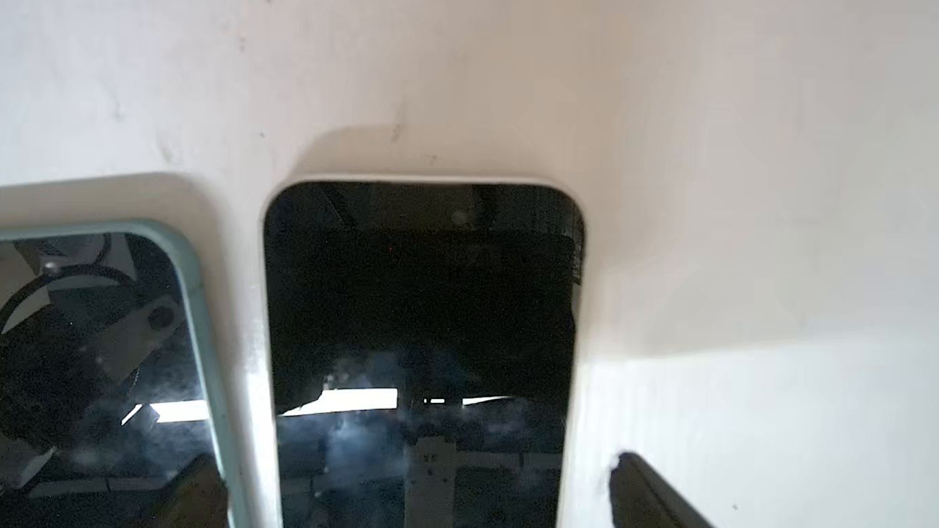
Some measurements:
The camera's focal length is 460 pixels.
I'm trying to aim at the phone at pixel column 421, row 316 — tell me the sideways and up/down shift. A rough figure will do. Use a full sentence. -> To center the phone at pixel column 421, row 316 on the tool axis, the gripper moves 2 mm right and 20 mm up.
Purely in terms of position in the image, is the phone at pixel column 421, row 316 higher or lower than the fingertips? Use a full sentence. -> In the image, the phone at pixel column 421, row 316 appears higher than the fingertips.
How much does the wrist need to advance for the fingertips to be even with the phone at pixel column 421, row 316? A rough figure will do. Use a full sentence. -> Projected onto the approach axis, the distance from the fingertips to the phone at pixel column 421, row 316 comes to 24 mm.
